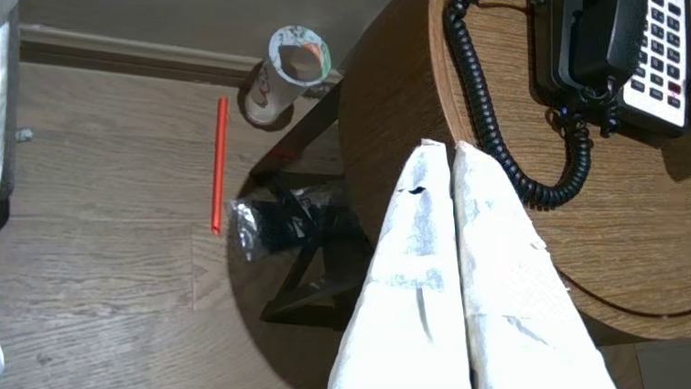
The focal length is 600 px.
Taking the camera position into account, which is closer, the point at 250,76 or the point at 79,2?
the point at 79,2

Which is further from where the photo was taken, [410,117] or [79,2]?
[79,2]

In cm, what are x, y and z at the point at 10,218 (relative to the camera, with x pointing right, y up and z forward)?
(-43.7, -3.2, 82.2)

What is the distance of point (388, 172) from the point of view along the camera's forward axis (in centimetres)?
46.0

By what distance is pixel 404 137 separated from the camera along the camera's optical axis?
0.44 meters

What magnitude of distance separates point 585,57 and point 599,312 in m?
0.18

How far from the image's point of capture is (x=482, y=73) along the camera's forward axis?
1.345 ft

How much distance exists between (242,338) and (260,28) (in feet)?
1.49

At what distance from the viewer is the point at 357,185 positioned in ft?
1.68

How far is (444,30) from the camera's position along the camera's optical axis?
420 mm

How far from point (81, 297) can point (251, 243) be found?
24.3 centimetres

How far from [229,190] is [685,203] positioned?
0.66 m

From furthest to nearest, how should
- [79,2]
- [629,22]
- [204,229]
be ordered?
1. [204,229]
2. [79,2]
3. [629,22]

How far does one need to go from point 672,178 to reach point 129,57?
752 mm

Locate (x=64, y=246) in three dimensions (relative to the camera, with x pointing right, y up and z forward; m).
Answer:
(-0.374, -0.071, 0.836)

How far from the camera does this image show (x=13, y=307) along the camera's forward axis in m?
0.79

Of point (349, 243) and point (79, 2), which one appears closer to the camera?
point (79, 2)

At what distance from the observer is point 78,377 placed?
31.27 inches

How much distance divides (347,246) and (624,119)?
1.984 feet

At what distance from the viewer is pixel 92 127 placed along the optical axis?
0.90m

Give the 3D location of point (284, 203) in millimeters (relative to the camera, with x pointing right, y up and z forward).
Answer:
(-93, -15, 972)

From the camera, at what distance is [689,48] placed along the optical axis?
0.49m

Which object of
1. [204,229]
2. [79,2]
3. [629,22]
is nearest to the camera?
[629,22]
